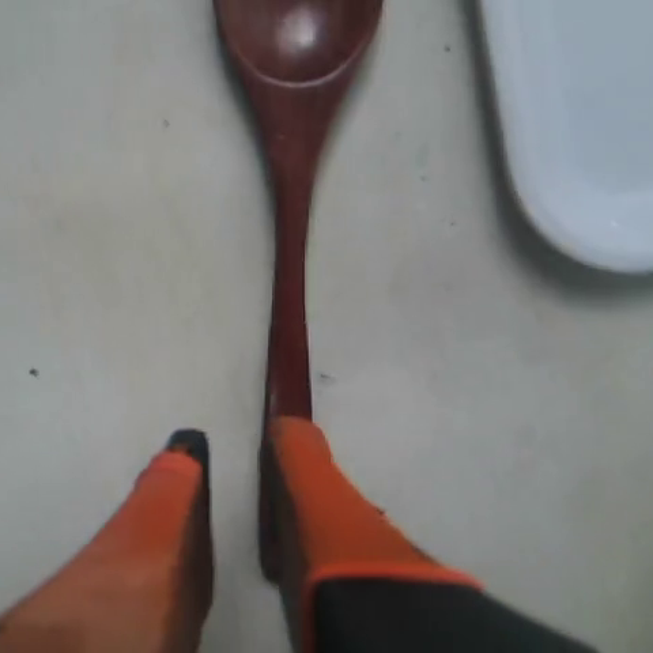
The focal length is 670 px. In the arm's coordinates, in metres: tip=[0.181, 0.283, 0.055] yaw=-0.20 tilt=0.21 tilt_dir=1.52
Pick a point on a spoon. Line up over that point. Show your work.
Spoon: pixel (294, 51)
Going straight down, the gripper lands at: (242, 388)
Offset right in the image: about 0.010 m
Offset up in the image: about 0.087 m
Image right, in the arm's axes = (cos(yaw), sin(yaw)) = (cos(-0.20), sin(-0.20)) = (0.980, -0.199)
Image up, in the arm's axes = (-sin(yaw), cos(yaw)) = (0.199, 0.980)
Move = offset right * image right + offset up * image up = 0.010 * (0.980, -0.199) + 0.087 * (0.199, 0.980) = (0.027, 0.083) m
New position = tip + move = (0.181, 0.283) + (0.027, 0.083) = (0.208, 0.366) m
Length of the move = sqrt(0.027^2 + 0.083^2) = 0.087 m
Lined up before moving (within 0.02 m)? 0.087 >= 0.02, so no
